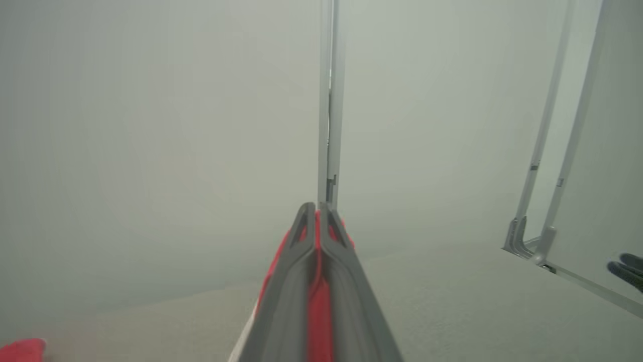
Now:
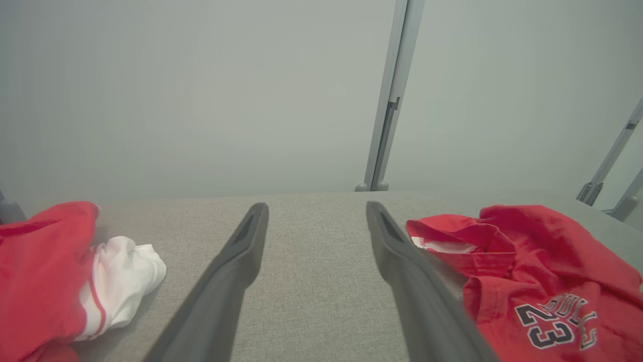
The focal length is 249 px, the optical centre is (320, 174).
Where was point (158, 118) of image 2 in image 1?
[103, 224]
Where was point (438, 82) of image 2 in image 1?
[367, 157]
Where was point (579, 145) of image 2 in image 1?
[497, 189]
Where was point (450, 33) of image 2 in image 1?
[369, 119]
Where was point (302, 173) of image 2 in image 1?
[255, 254]
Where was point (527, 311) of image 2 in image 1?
out of view
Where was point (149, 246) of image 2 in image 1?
out of view
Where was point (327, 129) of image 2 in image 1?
[275, 210]
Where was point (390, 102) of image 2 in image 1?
[328, 179]
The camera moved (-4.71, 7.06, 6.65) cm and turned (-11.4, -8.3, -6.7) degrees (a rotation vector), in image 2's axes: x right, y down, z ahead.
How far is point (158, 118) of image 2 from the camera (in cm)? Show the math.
In image 1: (103, 224)
Lens distortion: too large to triangulate
Estimated depth: about 57.6 cm
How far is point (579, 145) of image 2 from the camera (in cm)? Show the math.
In image 1: (497, 189)
Lens distortion: too large to triangulate
Estimated depth: about 87.4 cm
